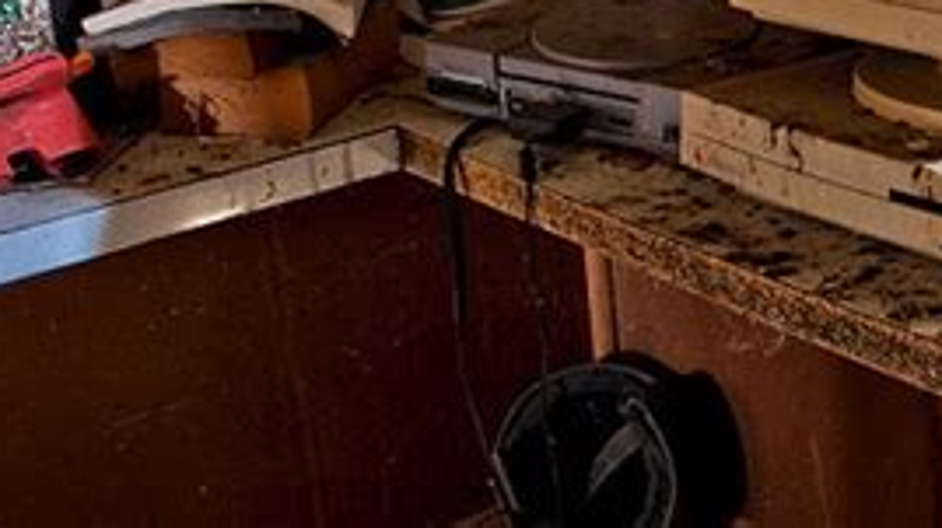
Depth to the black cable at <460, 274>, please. 2.00 meters
